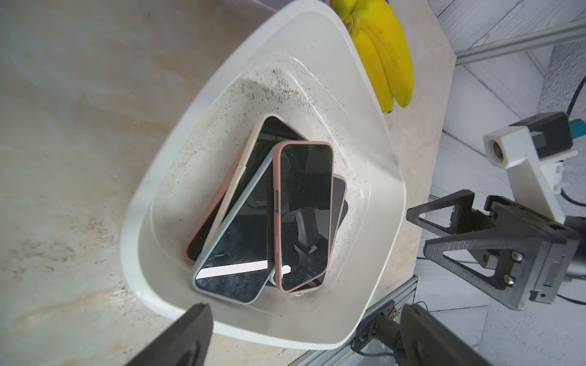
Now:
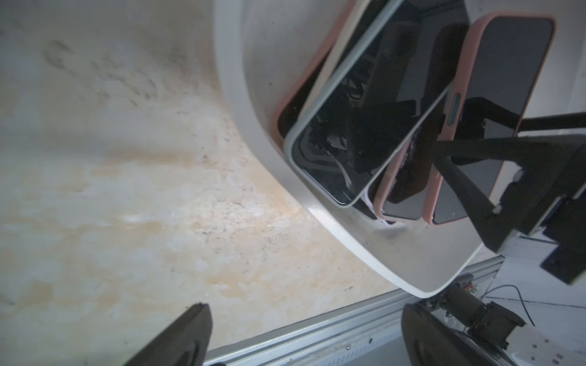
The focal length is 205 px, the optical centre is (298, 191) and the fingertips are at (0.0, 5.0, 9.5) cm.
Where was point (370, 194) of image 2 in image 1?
[273, 277]
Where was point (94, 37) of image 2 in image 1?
[14, 232]
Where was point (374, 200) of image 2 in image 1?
[276, 282]
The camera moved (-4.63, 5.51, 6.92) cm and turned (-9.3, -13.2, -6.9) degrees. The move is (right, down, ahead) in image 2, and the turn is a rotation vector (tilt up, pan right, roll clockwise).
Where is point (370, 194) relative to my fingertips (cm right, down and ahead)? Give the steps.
Same point in image 1: (273, 277)
Lens distortion: small
Corrected for the turn = (273, 277) rotated by (9.3, 13.2, 6.9) degrees = (313, 239)
Disparity in x = 313 - 370 = -57 px
Pixels from centre = 313 - 298 = 15 px
Depth = (focal length * move right - pixels from centre * move ahead) / disparity = (205 * (-4.63) - 15 * 6.92) / (-57) = (-949.15 - 103.8) / (-57) = -1052.95 / (-57) = 18.5 cm
Right of the camera = (x - centre x) * depth / focal length = (370 - 298) * 18.5 / 205 = 6.5 cm
Down from the camera = (y - centre y) * depth / focal length = (194 - 191) * 18.5 / 205 = 0.3 cm
From the fingertips = (right, down, depth) - fingertips = (6.5, 0.3, 18.5) - (0.0, 5.0, 9.5) = (6.5, -4.7, 9.0) cm
Would the fingertips close on that exact spot? no
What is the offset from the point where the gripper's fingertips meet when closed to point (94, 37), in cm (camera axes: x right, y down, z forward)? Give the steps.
Same point in image 1: (14, 232)
Lens distortion: small, but non-square pixels can throw off triangulation
Depth by eye ~ 10.9 cm
Right of the camera ~ -10.9 cm
Down from the camera ~ -7.7 cm
From the fingertips = (right, down, depth) - fingertips = (-10.9, -7.7, 10.9) - (0.0, 5.0, 9.5) = (-10.9, -12.7, 1.4) cm
Would the fingertips close on that exact spot? no
